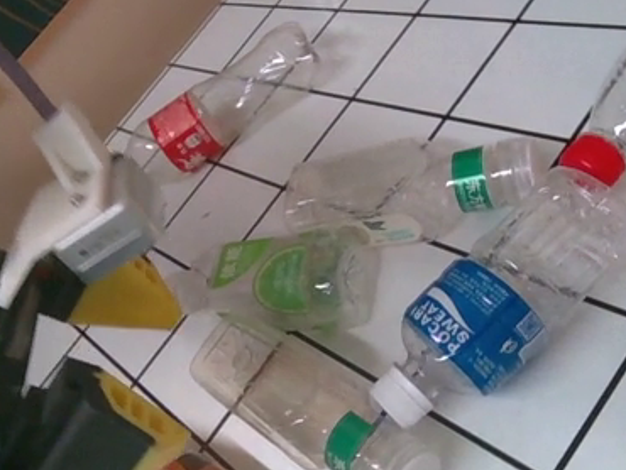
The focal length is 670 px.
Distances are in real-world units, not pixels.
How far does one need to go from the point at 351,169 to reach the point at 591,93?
0.565 feet

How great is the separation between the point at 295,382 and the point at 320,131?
0.784ft

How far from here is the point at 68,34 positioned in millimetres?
781

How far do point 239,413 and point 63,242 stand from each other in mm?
232

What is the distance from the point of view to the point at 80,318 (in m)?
0.359

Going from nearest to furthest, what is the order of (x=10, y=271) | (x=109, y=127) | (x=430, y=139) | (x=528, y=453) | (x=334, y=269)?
1. (x=10, y=271)
2. (x=528, y=453)
3. (x=334, y=269)
4. (x=430, y=139)
5. (x=109, y=127)

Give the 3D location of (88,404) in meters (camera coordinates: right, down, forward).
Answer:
(-0.086, 0.066, 0.248)

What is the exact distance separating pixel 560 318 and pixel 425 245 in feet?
0.373

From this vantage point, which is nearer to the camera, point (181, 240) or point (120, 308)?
point (120, 308)

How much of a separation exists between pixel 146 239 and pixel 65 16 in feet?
2.004

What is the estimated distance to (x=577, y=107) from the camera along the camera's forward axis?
46.6 cm

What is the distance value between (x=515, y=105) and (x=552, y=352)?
0.645 ft

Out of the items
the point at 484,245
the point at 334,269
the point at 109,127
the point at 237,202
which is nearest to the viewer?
the point at 484,245

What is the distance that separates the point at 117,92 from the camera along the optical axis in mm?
834

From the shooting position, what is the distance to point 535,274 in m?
0.395

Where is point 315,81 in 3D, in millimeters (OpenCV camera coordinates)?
(1, -141, 631)

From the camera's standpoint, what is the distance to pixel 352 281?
438 millimetres

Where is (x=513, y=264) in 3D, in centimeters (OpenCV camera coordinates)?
(11.4, 1.7, 39.5)

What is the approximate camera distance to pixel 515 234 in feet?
1.311

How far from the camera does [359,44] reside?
629mm

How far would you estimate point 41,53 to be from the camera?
0.765 m

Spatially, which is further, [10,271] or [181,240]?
[181,240]

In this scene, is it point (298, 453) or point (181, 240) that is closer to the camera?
point (298, 453)
